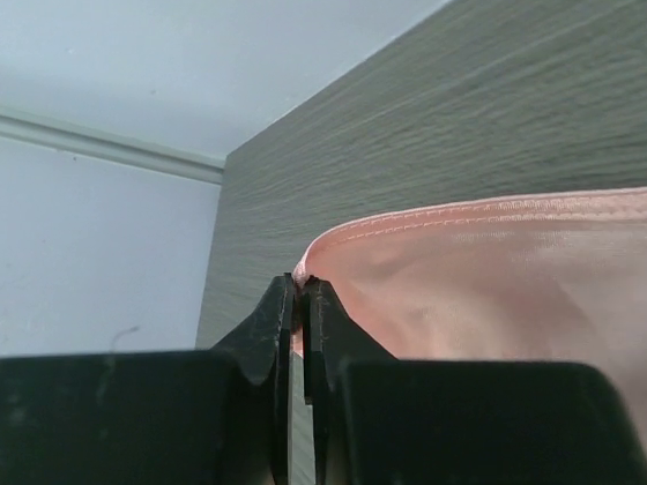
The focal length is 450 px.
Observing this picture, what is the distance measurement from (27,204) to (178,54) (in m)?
0.351

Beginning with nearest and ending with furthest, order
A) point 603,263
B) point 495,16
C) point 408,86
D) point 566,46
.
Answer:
1. point 603,263
2. point 566,46
3. point 495,16
4. point 408,86

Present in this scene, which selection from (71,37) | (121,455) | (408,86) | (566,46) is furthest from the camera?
(71,37)

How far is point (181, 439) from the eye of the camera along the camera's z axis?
31mm

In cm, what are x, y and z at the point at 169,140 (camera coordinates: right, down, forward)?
(-18.7, -12.4, 54.1)

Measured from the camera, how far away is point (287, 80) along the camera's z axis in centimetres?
32.0

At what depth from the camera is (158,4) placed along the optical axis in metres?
0.248

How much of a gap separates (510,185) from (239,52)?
0.680ft

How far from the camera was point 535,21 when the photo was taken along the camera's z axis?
15.7 centimetres

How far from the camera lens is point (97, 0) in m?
0.253

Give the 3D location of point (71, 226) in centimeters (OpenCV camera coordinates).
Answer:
(-31.4, -1.9, 55.3)

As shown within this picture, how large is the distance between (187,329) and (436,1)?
52.5cm

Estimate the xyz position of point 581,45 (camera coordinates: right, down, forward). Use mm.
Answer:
(80, -61, 139)

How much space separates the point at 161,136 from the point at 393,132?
38.3 centimetres

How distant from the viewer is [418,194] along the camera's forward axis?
0.202m

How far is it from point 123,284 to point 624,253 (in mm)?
575

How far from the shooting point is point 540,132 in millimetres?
148

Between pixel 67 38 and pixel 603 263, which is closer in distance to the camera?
pixel 603 263

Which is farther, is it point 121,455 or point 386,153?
point 386,153

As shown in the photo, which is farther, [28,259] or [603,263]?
[28,259]

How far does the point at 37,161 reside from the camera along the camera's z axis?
53.5 centimetres

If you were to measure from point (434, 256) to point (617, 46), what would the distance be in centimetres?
8.3

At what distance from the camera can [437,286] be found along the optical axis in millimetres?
167
